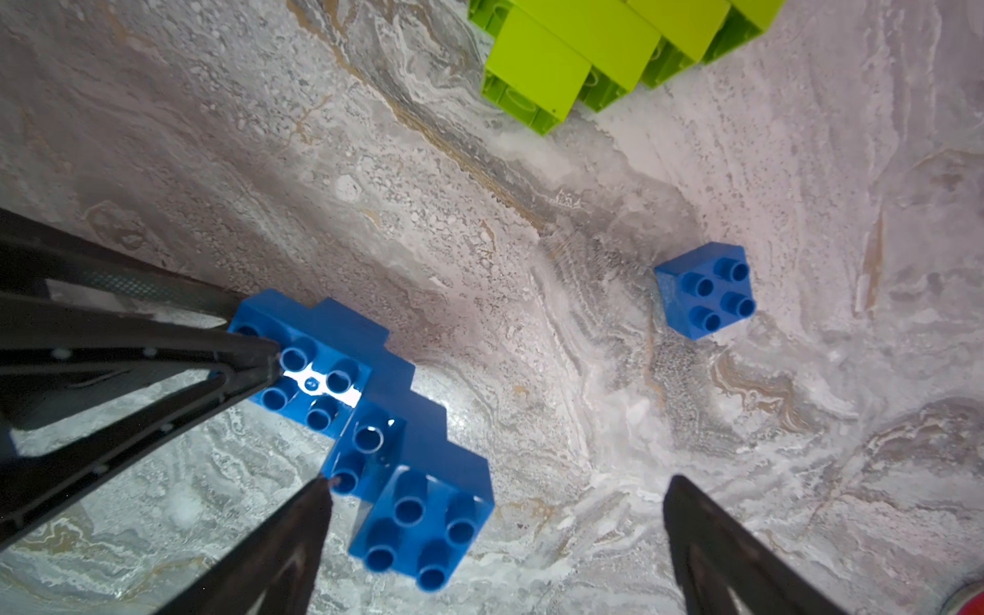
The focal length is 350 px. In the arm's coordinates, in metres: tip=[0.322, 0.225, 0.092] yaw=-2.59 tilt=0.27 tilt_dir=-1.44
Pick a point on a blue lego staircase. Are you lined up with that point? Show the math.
Blue lego staircase: at (405, 426)
Where the gripper would land: (491, 478)
Gap right in the image ≈ -0.026 m
Gap up in the image ≈ 0.010 m
Image right, in the arm's axes = (cos(yaw), sin(yaw)) = (cos(-2.59), sin(-2.59)) = (-0.852, -0.524)
Image up, in the arm's axes = (-sin(yaw), cos(yaw)) = (0.524, -0.852)
Move = gap right × image right + gap up × image up = -0.026 × (-0.852, -0.524) + 0.010 × (0.524, -0.852) = (0.027, 0.005) m
New position = tip + move = (0.322, 0.225) + (0.027, 0.005) = (0.349, 0.230) m
Distance to move = √(0.027² + 0.005²) = 0.027 m
Lined up (within 0.02 m)? 0.027 ≥ 0.02, so no
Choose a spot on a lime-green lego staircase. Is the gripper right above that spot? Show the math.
Lime-green lego staircase: at (586, 47)
Where the gripper would land: (491, 478)
Gap right in the image ≈ 0.034 m
Gap up in the image ≈ 0.121 m
Image right, in the arm's axes = (cos(yaw), sin(yaw)) = (cos(-2.59), sin(-2.59)) = (-0.852, -0.524)
Image up, in the arm's axes = (-sin(yaw), cos(yaw)) = (0.524, -0.852)
Move = gap right × image right + gap up × image up = 0.034 × (-0.852, -0.524) + 0.121 × (0.524, -0.852) = (0.034, -0.121) m
New position = tip + move = (0.322, 0.225) + (0.034, -0.121) = (0.356, 0.104) m
Distance to move = √(0.034² + (-0.121)²) = 0.126 m
Lined up (within 0.02 m)? 0.126 ≥ 0.02, so no
